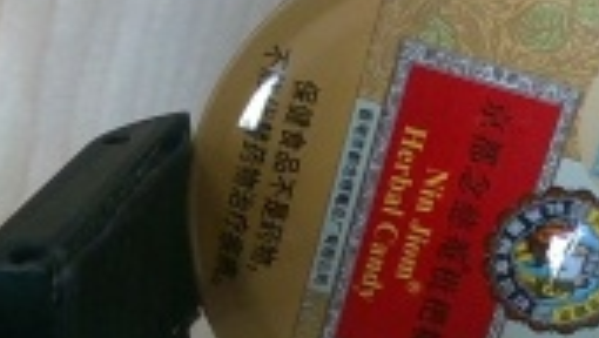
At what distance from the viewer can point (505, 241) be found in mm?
85

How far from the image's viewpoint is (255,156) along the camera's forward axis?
0.295 ft

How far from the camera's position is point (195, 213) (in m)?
0.094

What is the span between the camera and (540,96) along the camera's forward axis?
0.081m

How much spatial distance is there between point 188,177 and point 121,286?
19 millimetres

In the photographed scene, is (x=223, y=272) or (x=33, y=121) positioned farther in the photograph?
(x=33, y=121)

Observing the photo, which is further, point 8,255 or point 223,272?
point 223,272

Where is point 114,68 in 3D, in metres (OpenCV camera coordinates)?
(-0.044, -0.024, 0.191)

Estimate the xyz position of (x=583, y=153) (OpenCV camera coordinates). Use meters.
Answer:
(0.031, -0.002, 0.081)

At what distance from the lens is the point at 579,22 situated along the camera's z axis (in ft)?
0.257

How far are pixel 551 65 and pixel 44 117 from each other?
0.486 feet

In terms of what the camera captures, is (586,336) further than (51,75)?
No

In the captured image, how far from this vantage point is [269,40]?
0.285 ft

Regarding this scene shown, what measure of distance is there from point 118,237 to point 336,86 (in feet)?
0.092

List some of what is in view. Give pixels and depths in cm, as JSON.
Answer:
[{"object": "round gold tin", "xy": [480, 198], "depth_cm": 8.5}]

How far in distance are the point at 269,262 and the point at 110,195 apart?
0.070 feet

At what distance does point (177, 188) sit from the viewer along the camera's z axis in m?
0.091

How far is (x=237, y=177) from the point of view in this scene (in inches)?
3.59
